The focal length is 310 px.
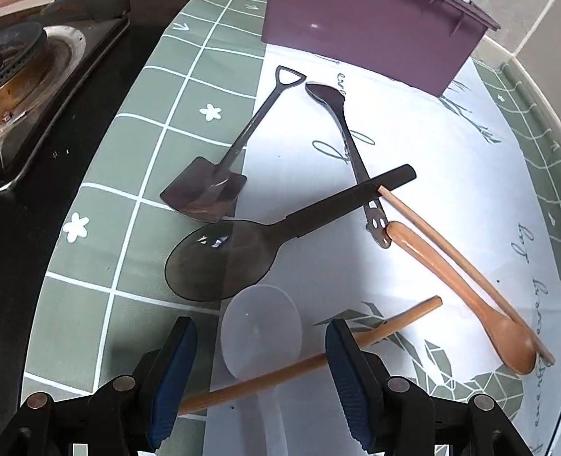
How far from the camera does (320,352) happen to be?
130 mm

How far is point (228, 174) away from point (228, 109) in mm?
52

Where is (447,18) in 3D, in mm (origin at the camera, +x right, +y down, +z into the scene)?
(140, -173, 180)

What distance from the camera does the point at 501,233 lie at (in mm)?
197

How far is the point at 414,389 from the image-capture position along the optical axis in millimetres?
71

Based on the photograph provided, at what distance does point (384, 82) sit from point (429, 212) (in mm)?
133

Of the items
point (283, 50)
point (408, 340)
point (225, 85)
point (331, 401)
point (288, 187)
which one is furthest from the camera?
point (283, 50)

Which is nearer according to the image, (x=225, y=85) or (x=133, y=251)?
(x=133, y=251)

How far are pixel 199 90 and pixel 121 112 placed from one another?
5.4 centimetres

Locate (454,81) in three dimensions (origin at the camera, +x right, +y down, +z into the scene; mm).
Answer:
(209, -175, 293)

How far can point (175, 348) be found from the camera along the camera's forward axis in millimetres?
89

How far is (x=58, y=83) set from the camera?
0.158 metres

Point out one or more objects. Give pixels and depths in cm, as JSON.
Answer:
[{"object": "wooden chopstick", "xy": [433, 236], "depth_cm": 17.3}, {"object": "dark metal spoon", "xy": [349, 146], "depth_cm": 19.1}, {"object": "purple utensil box", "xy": [363, 32], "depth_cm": 21.2}, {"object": "dark flat ladle", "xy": [219, 256], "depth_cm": 13.9}, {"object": "green-and-white mat", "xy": [139, 146], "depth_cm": 14.9}, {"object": "wooden stick", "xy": [309, 361], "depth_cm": 12.6}]

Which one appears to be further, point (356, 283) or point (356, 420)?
point (356, 283)

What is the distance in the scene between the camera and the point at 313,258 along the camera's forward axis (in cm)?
15.0

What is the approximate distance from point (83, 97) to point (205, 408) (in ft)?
0.653

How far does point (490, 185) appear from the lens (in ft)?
0.718

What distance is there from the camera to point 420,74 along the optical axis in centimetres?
23.9
